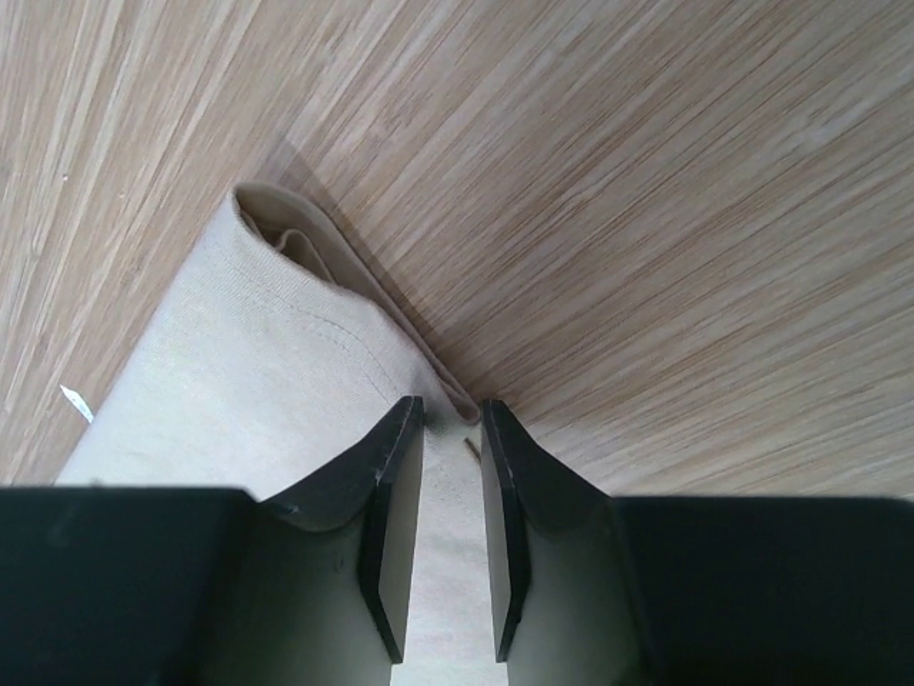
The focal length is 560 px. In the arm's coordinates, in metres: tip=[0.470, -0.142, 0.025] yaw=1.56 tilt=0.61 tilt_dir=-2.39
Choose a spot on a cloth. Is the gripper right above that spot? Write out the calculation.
Cloth: at (274, 353)
Spot straight below the gripper: (452, 405)
Gap right in the picture ≈ -0.061 m
Gap up in the picture ≈ 0.003 m
Picture right, in the arm's axes = (cos(yaw), sin(yaw)) = (cos(1.56), sin(1.56)) = (0.011, 1.000)
Picture up, in the arm's axes = (-sin(yaw), cos(yaw)) = (-1.000, 0.011)
Move = gap right · picture right + gap up · picture up = -0.061 · (0.011, 1.000) + 0.003 · (-1.000, 0.011) = (-0.004, -0.061) m
Goal = tip + move = (0.470, -0.142) + (-0.004, -0.061) = (0.466, -0.203) m
Length of the move = √((-0.004)² + (-0.061)²) = 0.061 m
Lined up (within 0.02 m)? 0.061 ≥ 0.02, so no
